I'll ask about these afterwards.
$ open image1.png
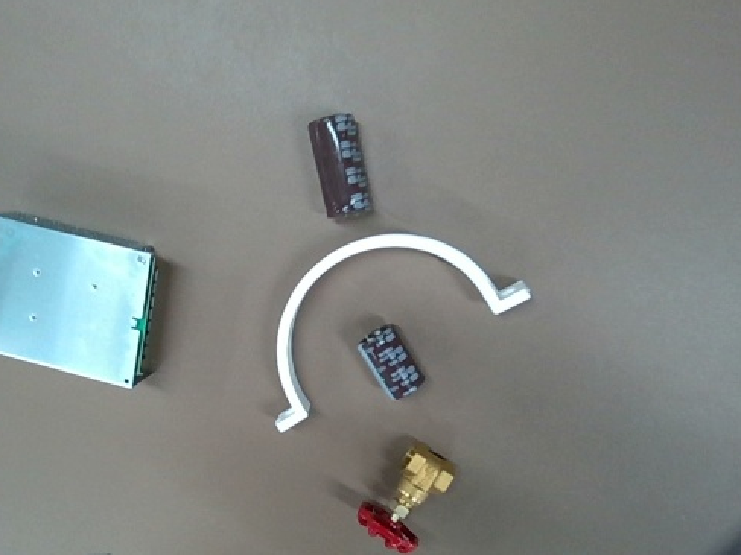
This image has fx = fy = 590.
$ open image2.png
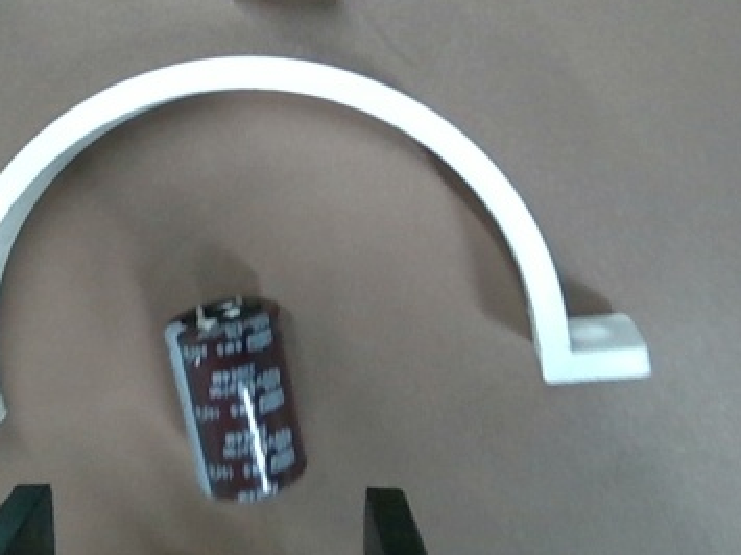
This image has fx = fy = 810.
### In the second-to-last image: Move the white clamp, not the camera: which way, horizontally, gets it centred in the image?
left

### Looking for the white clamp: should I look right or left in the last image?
left

